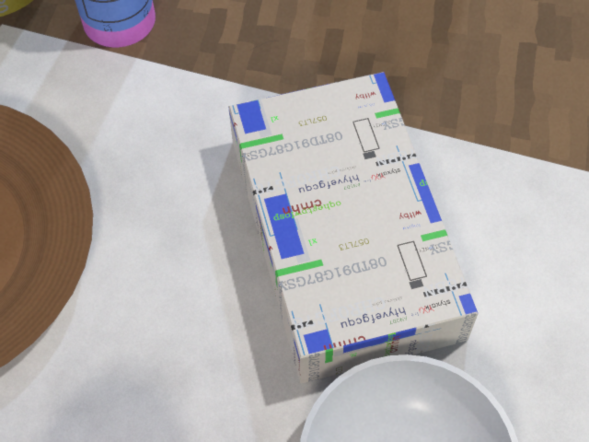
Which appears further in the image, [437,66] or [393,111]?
[437,66]

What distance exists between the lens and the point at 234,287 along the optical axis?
0.529m

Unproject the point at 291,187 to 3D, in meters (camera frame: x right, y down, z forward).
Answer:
(-0.002, -0.018, 0.516)

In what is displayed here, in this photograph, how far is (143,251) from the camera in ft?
1.772

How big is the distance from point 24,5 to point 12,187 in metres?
0.138

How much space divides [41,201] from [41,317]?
0.244ft

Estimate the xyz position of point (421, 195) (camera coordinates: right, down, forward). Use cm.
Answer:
(6.8, -1.4, 51.3)

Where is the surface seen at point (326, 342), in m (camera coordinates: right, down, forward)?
(0.016, 0.060, 0.472)

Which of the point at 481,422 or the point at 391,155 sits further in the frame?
the point at 391,155

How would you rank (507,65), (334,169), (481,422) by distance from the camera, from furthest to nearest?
1. (507,65)
2. (334,169)
3. (481,422)

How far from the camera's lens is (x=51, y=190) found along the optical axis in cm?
54.8

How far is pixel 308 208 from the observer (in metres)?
0.510

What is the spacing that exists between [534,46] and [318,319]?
0.251m

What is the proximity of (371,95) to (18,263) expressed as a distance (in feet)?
0.720

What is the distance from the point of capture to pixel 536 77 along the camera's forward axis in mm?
598

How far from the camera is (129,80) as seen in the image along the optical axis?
60.0cm

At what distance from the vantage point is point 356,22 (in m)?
0.622

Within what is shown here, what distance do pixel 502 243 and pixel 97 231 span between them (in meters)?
0.231

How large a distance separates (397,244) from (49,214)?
0.197 metres

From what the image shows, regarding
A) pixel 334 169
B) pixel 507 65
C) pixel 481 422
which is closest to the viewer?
pixel 481 422

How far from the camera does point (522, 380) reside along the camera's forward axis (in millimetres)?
500

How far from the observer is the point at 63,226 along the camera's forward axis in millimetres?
536

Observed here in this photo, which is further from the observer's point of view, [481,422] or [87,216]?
[87,216]
